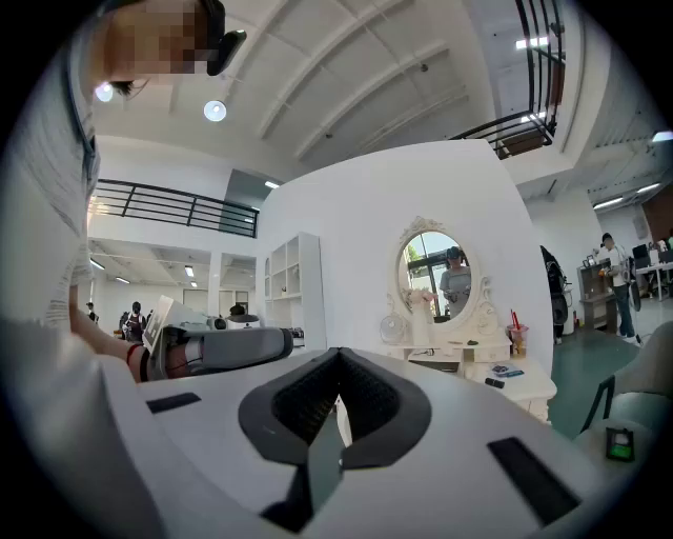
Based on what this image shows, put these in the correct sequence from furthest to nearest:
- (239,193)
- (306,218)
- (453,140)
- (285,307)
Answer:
1. (239,193)
2. (306,218)
3. (285,307)
4. (453,140)

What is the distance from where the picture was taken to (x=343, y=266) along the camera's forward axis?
4.777ft

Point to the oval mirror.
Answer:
(445,275)

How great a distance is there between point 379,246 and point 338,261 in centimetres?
45.0

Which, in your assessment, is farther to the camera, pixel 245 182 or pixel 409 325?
pixel 245 182

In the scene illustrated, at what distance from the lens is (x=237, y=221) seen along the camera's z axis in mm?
3322

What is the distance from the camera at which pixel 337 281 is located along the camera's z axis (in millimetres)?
1493

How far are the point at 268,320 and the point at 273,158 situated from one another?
16.693ft

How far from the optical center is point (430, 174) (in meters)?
0.919

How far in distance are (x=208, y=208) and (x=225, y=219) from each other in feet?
1.553

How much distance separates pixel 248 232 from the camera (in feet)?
11.481

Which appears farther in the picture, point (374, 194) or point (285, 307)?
point (285, 307)

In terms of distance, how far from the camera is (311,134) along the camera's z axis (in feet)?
13.182

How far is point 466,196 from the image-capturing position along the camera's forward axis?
75.6 cm

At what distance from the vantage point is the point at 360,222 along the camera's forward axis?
1.364 m

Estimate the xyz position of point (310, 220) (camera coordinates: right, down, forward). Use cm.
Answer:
(-35.8, -63.5, 191.1)

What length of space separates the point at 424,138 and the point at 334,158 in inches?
112.82

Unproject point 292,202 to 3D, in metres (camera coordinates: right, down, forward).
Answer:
(-0.735, -1.087, 2.338)
